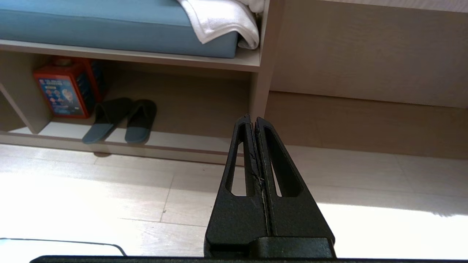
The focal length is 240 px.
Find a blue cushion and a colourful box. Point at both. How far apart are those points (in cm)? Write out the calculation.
Blue cushion: at (125, 25), depth: about 60.3 cm
Colourful box: at (64, 82), depth: about 83.8 cm
Offset across the image: about 34.6 cm
Depth offset = 83.8 - 60.3 = 23.5 cm
Straight-line distance = sqrt(offset across the image^2 + depth offset^2) = sqrt(34.6^2 + 23.5^2) = 41.8 cm
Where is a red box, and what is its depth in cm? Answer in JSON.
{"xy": [91, 65], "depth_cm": 94.1}
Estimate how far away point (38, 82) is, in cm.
84.1
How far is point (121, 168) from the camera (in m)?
0.870
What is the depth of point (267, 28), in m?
0.552
